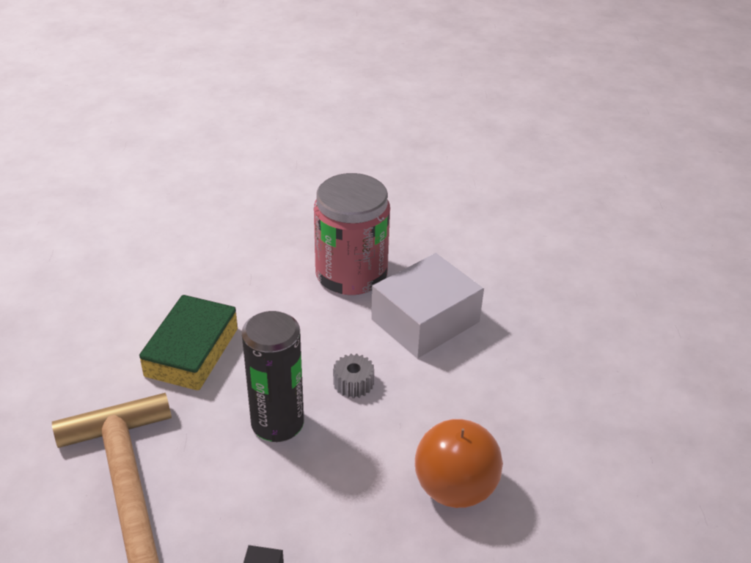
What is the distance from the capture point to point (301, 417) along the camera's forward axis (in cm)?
89.0

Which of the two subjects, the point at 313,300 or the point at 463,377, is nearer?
the point at 463,377

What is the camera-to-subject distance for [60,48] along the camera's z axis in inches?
59.26

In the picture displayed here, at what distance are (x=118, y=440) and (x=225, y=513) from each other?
0.412ft

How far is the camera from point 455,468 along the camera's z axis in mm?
793

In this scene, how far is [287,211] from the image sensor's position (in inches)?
46.39

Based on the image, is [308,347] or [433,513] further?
[308,347]

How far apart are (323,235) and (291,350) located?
0.738ft

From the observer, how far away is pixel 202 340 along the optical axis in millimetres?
949

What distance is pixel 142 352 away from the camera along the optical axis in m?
0.934

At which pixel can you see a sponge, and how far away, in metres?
(189, 342), 0.946 metres

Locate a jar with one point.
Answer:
(351, 233)

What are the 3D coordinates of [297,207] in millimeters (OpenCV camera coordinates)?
(-102, -97, 1186)

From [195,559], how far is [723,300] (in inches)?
26.24

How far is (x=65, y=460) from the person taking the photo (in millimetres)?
869

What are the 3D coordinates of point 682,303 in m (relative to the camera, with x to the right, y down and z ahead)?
(0.359, 0.025, 1.061)

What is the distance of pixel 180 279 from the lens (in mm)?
1072

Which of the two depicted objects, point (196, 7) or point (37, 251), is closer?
point (37, 251)

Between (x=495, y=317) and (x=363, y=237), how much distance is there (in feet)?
0.588
